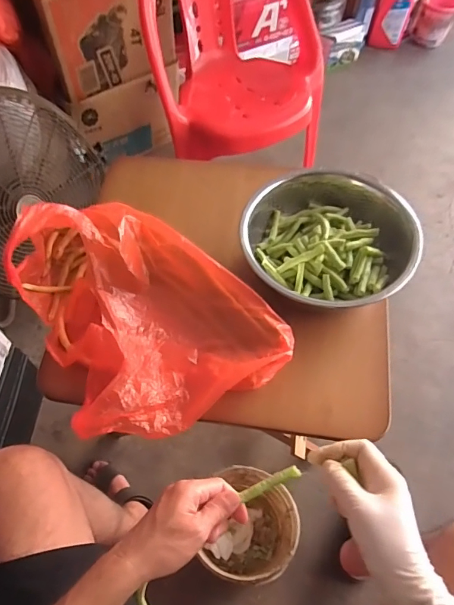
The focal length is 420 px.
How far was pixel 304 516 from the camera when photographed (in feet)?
2.811

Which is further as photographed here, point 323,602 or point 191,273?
point 323,602

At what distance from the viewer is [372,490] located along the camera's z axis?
364 millimetres

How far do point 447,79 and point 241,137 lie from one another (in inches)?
45.77

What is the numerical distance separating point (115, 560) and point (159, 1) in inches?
55.95

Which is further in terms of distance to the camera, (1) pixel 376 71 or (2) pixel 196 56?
(1) pixel 376 71

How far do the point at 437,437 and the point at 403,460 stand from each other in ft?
0.366

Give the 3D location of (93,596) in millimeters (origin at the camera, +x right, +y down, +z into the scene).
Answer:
(-114, 251, 311)

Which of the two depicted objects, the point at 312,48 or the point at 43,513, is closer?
the point at 43,513

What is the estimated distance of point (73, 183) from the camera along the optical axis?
1059 mm

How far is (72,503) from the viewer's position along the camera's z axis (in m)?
0.471

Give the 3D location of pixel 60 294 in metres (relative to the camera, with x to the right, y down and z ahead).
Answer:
(-0.241, -0.008, 0.591)

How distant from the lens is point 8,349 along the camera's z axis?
851 millimetres

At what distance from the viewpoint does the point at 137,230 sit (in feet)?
1.881

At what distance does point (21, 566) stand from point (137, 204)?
1.834ft

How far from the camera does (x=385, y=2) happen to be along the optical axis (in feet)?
6.347

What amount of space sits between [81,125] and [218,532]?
129.6cm

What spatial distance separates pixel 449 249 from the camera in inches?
54.35

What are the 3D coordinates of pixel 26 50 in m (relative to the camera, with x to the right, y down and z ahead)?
(-0.576, -0.695, 1.275)

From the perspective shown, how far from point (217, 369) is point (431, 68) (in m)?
1.963

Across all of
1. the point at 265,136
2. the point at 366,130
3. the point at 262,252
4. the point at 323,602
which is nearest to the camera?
the point at 262,252

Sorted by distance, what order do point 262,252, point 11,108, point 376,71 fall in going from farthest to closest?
point 376,71
point 11,108
point 262,252

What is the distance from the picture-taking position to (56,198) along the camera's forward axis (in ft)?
3.403
